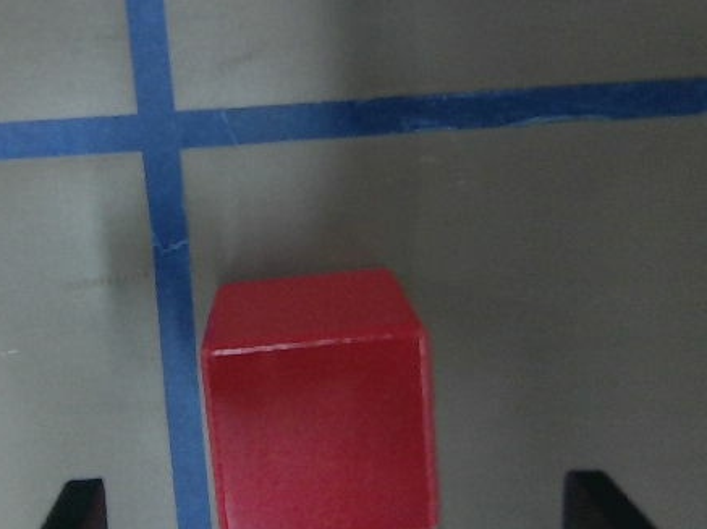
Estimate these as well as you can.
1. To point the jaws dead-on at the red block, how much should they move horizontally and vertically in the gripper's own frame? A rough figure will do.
0 centimeters left, 3 centimeters up
